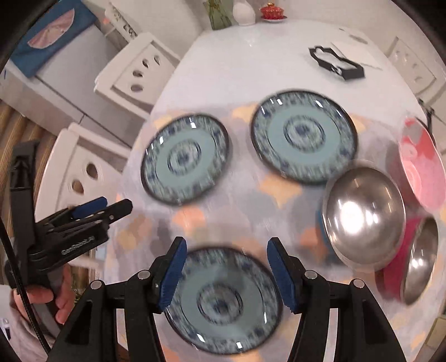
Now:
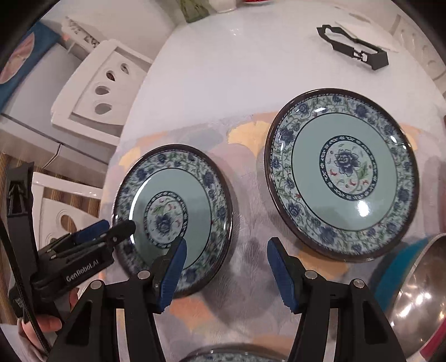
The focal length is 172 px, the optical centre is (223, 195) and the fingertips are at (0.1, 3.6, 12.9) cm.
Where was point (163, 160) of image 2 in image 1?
[186, 123]
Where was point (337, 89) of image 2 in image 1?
[303, 90]
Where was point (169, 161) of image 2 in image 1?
[190, 123]
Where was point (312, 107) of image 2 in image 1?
[285, 99]
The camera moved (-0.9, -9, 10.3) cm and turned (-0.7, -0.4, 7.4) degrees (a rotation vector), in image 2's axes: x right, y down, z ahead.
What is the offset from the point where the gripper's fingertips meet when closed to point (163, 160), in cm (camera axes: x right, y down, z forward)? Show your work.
Same point in image 1: (186, 123)
Lens distortion: too large to triangulate
Estimated depth ≈ 20.1 cm
Right of the camera ≈ -7.5 cm
Down from the camera ≈ -4.4 cm
From the fingertips = (right, down, depth) − fingertips = (-7.5, -4.4, 20.1) − (0.1, 3.6, 12.9) = (-7.6, -8.0, 7.2) cm
Between the fingers? no
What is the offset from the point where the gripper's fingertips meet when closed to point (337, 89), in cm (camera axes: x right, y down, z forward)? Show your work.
Same point in image 1: (303, 90)
Lens distortion: too large to triangulate
Estimated depth ≈ 13.4 cm
Right of the camera ≈ 12.9 cm
Down from the camera ≈ -12.0 cm
From the fingertips = (right, down, depth) − fingertips = (12.9, -12.0, 13.4) − (0.1, 3.6, 12.9) = (12.8, -15.6, 0.5) cm
Between the fingers? no
